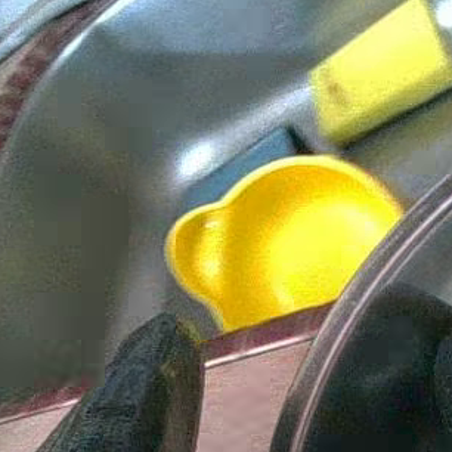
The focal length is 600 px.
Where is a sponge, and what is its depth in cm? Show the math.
Pixel: (396, 64)
Endpoints: (314, 104), (441, 37)
Span in the image = sqrt((441 - 314)^2 + (104 - 37)^2) = 144 px
Real span: about 9.2 cm
Distance from the camera = focal length * real span / span in the image = 600 * 9.2 / 144 = 38.3 cm
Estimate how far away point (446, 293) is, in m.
0.114
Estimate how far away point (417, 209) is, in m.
0.110
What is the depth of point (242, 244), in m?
0.310
